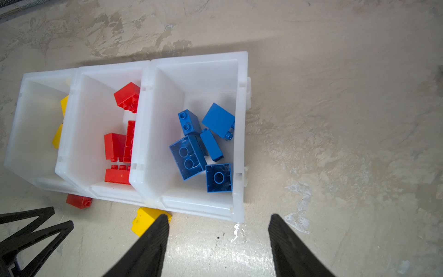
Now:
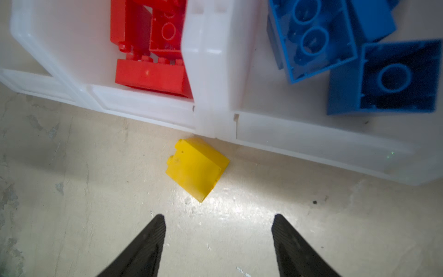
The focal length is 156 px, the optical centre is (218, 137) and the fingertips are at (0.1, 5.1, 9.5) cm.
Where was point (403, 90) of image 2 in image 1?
[223, 182]
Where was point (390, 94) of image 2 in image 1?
[218, 184]
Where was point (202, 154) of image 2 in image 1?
[151, 216]
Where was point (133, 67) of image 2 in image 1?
[114, 173]
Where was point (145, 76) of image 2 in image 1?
[120, 177]
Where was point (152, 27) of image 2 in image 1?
[125, 150]
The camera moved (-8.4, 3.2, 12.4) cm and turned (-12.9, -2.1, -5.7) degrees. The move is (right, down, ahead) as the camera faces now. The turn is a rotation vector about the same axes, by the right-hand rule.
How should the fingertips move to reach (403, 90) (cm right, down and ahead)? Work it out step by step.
In image 1: (223, 182)
Lens distortion: small
Without the rotation = (223, 182) rotated by (12.9, 2.1, 5.7) degrees = (226, 146)
Parallax in x = 226 - 403 = -177 px
Pixels from centre = 226 - 218 = 8 px
Depth = (focal length * move right - pixels from centre * move ahead) / parallax = (156 * (-8.4) - 8 * 12.4) / (-177) = (-1310.4 - 99.2) / (-177) = -1409.6 / (-177) = 8.0 cm
Right of the camera = (x - centre x) * depth / focal length = (403 - 218) * 8.0 / 156 = 9.5 cm
Down from the camera = (y - centre y) * depth / focal length = (90 - 137) * 8.0 / 156 = -2.4 cm
Offset = (right, down, depth) - fingertips = (9.5, -2.4, 8.0) - (0.1, 5.1, 9.5) = (9.4, -7.5, -1.5) cm
Between the fingers? no
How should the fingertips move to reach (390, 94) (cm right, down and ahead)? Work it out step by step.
In image 1: (218, 184)
Lens distortion: small
Without the rotation = (218, 184) rotated by (12.9, 2.1, 5.7) degrees = (221, 148)
Parallax in x = 221 - 390 = -169 px
Pixels from centre = 221 - 218 = 3 px
Depth = (focal length * move right - pixels from centre * move ahead) / parallax = (156 * (-8.4) - 3 * 12.4) / (-169) = (-1310.4 - 37.2) / (-169) = -1347.6 / (-169) = 8.0 cm
Right of the camera = (x - centre x) * depth / focal length = (390 - 218) * 8.0 / 156 = 8.8 cm
Down from the camera = (y - centre y) * depth / focal length = (94 - 137) * 8.0 / 156 = -2.2 cm
Offset = (right, down, depth) - fingertips = (8.8, -2.2, 8.0) - (0.1, 5.1, 9.5) = (8.7, -7.3, -1.5) cm
Between the fingers? no
